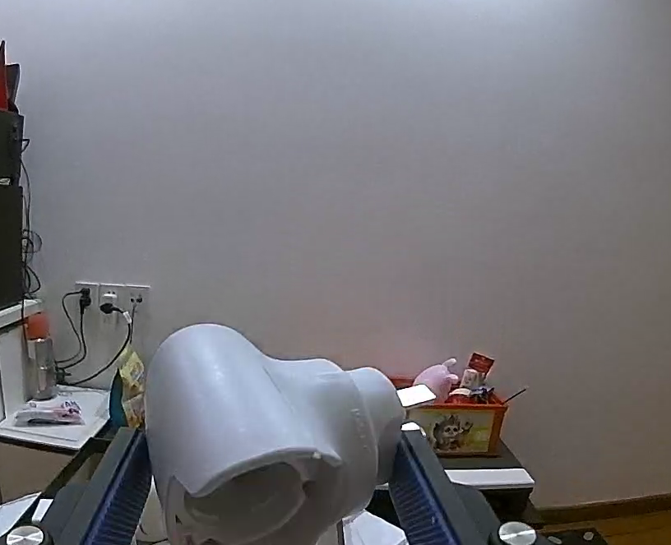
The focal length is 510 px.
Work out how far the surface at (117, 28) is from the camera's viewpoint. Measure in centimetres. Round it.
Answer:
The depth is 135 cm.
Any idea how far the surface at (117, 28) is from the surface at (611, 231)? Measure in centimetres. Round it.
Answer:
Close to 172 cm.
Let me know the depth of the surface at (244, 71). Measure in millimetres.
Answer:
About 1401 mm from the camera.
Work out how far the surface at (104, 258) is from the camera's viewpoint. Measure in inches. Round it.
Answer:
I'd say 56 in.
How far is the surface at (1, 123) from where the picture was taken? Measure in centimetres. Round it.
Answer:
The camera is 115 cm from the surface at (1, 123).
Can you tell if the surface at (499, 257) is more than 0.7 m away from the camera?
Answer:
Yes
